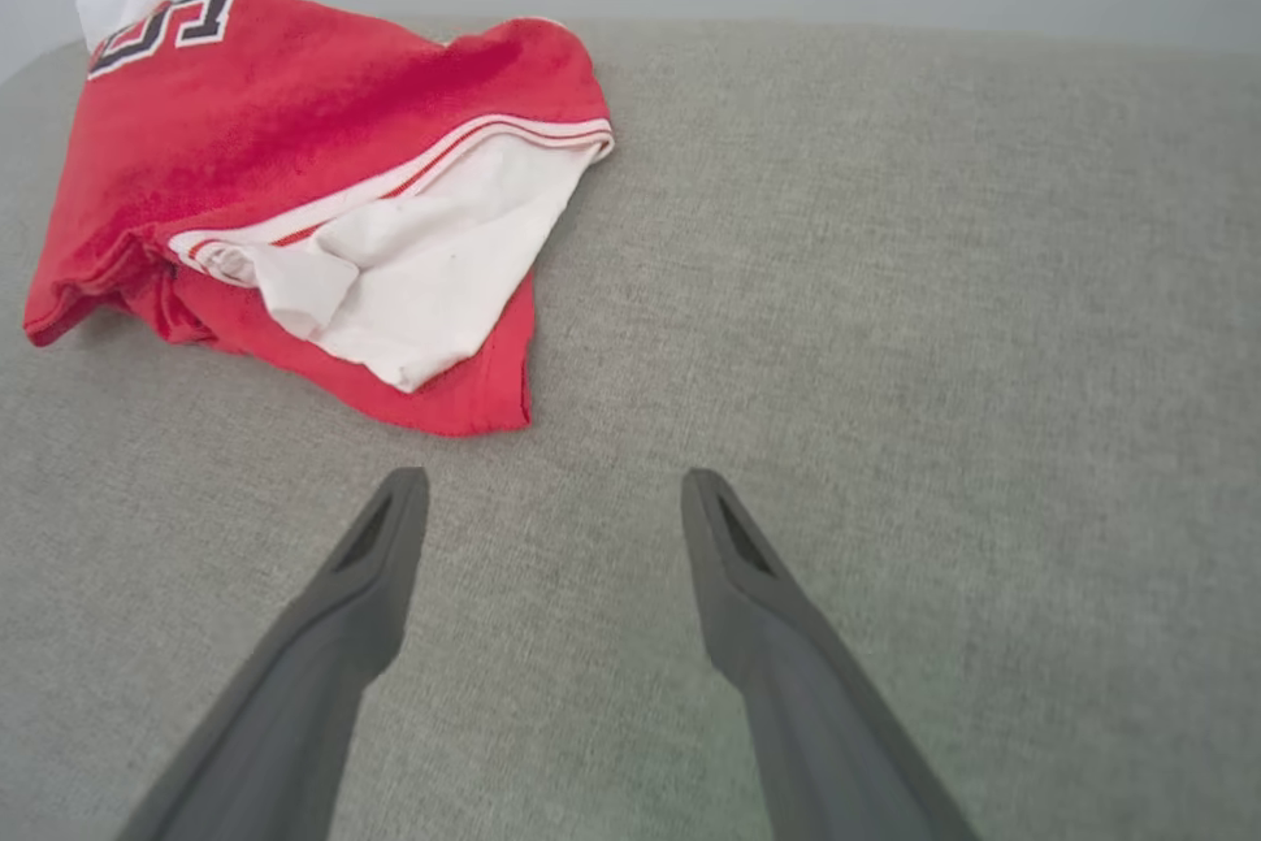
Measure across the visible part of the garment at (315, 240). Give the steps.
Real size ≈ 14.0 cm
Edges: (287, 368), (365, 17)
Size in the image = √((365 − 287)² + (368 − 17)²) = 360 px
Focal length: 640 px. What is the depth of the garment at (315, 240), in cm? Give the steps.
Depth = focal length × real size ÷ size in the image = 640 × 14.0 ÷ 360 = 24.9 cm
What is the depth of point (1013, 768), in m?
0.137
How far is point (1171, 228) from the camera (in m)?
0.183
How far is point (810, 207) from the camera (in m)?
0.215
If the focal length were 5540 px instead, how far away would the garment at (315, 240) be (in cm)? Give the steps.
Depth = focal length × real size ÷ size in the image = 5540 × 14.0 ÷ 360 = 215.4 cm
